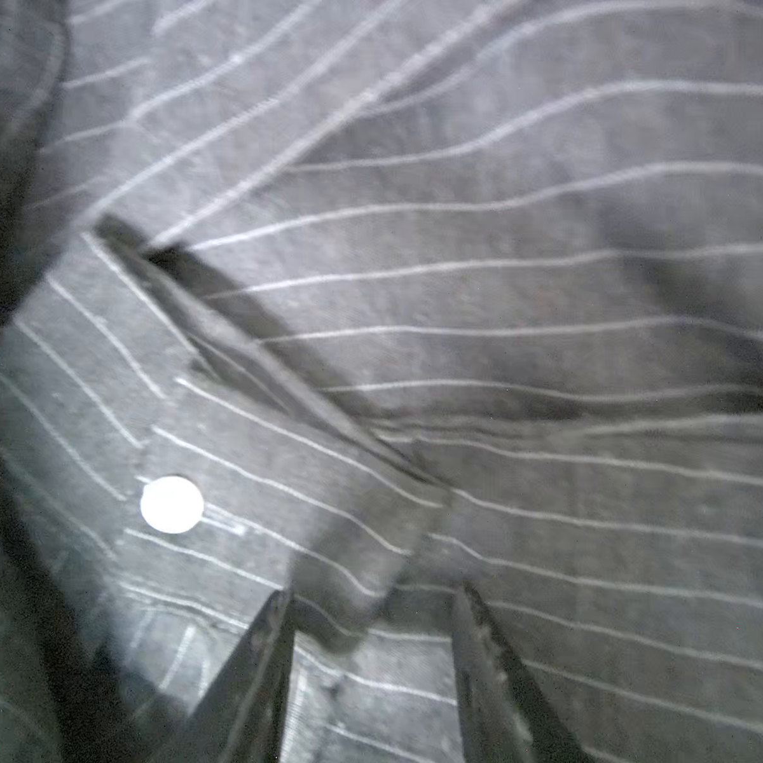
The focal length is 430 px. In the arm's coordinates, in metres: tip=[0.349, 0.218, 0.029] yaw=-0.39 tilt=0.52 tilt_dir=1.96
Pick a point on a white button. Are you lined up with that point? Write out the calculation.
White button: at (170, 504)
Where the gripper would land: (373, 614)
Offset right in the picture ≈ -0.050 m
Offset up in the picture ≈ 0.019 m
Picture right, in the arm's axes = (cos(yaw), sin(yaw)) = (cos(-0.39), sin(-0.39)) = (0.925, -0.380)
Picture up, in the arm's axes = (-sin(yaw), cos(yaw)) = (0.380, 0.925)
Move = offset right * picture right + offset up * picture up = -0.050 * (0.925, -0.380) + 0.019 * (0.380, 0.925) = (-0.039, 0.037) m
Goal = tip + move = (0.349, 0.218) + (-0.039, 0.037) = (0.310, 0.255) m
Distance to move = sqrt((-0.039)^2 + 0.037^2) = 0.054 m
Lined up (within 0.02 m)? 0.054 >= 0.02, so no
